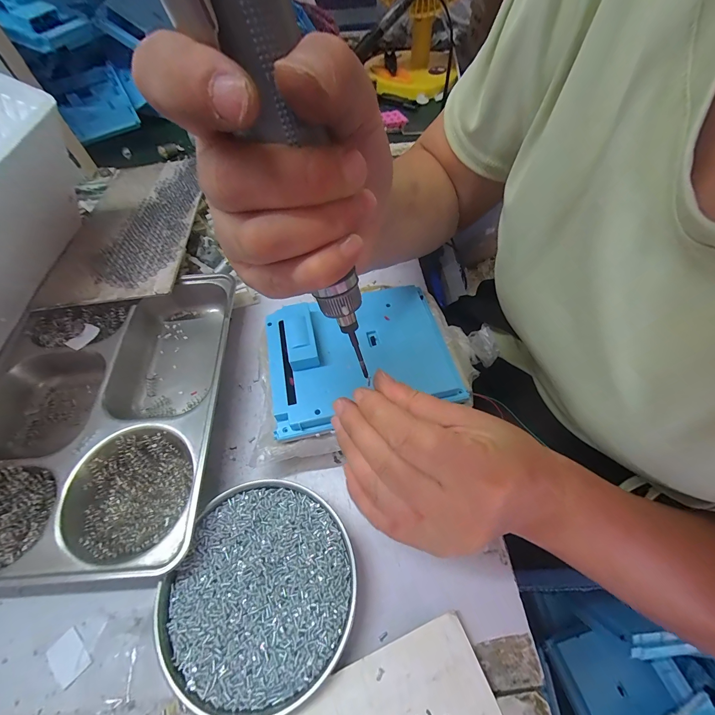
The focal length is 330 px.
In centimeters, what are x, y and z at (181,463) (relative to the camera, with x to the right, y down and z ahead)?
(-14.7, 8.9, 27.6)

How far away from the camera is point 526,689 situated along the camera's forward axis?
21.5 cm

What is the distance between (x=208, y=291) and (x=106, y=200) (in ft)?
0.829

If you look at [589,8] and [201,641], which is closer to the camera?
[589,8]

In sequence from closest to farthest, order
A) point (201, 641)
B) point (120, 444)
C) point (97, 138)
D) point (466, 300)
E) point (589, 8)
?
point (589, 8)
point (201, 641)
point (120, 444)
point (466, 300)
point (97, 138)

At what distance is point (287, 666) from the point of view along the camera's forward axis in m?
0.212

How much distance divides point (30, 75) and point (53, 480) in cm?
56.3

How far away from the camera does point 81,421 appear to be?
1.058 feet

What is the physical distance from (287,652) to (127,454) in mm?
195

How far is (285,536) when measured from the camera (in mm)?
255

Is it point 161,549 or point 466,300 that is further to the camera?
point 466,300

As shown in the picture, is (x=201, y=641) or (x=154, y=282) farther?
(x=154, y=282)

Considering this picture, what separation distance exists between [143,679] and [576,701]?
0.548m

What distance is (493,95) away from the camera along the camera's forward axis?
23.4 centimetres

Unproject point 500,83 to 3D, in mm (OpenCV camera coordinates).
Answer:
(99, -189, 227)

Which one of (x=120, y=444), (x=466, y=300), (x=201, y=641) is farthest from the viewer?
(x=466, y=300)

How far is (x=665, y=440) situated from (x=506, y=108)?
24.3 centimetres

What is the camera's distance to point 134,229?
39.6cm

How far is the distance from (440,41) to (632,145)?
820 millimetres

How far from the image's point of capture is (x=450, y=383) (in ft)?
0.950

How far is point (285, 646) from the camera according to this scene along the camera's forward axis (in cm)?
21.8

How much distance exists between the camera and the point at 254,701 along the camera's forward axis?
204 millimetres

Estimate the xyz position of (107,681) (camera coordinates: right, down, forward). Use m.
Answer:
(-0.170, 0.220, 0.223)
